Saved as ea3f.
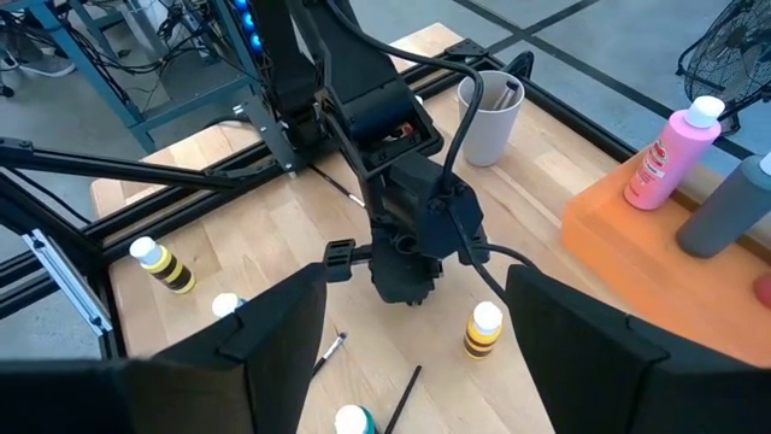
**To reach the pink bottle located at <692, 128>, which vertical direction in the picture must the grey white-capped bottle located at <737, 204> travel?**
up

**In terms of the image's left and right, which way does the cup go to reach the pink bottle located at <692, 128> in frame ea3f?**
right

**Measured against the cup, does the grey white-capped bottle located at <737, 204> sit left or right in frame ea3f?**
right

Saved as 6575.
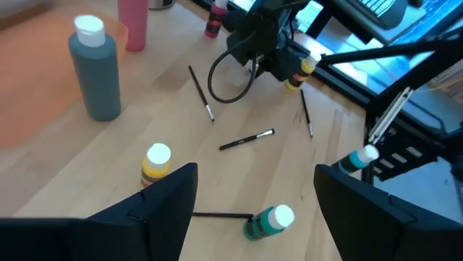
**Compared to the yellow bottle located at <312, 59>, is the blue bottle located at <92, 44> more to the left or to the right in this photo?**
left

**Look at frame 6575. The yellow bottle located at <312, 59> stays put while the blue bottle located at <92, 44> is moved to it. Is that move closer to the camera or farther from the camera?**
farther

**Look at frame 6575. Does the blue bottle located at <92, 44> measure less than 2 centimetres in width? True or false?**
False

